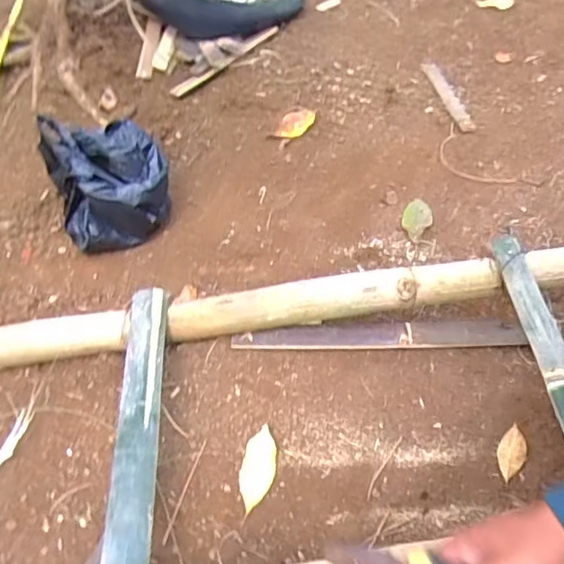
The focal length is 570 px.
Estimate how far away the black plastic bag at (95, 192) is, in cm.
80.9
